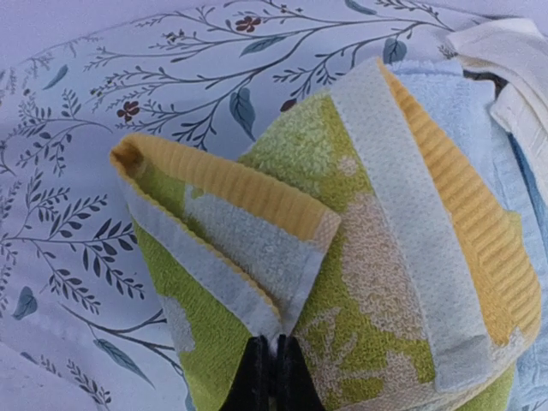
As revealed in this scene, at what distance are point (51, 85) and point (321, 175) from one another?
8.61 inches

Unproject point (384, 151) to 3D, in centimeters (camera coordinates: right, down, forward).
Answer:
(3.7, -1.6, 9.0)

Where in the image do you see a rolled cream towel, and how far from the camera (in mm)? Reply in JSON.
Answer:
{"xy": [505, 60], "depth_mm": 115}

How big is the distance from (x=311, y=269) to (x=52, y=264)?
0.504 feet

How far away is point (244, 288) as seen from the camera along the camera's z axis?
3.58 inches

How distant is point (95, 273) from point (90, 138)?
8.2 cm

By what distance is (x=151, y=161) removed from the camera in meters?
0.118

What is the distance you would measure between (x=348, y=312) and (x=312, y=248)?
2.3 cm

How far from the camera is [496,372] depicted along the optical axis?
0.206 feet

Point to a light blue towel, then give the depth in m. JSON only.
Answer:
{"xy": [446, 94], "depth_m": 0.106}

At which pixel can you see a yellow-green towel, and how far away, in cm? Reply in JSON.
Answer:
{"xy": [385, 256], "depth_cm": 8.3}

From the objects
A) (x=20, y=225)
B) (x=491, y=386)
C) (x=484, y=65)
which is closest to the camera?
(x=491, y=386)

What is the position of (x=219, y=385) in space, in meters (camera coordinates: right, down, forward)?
(-0.019, 0.069, 0.093)

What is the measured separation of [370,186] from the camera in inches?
3.53

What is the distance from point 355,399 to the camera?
0.239 ft

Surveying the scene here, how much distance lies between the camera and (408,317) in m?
0.076

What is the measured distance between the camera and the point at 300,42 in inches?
6.20

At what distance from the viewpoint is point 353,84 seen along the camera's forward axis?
9.5 cm

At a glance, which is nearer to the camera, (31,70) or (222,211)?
(222,211)
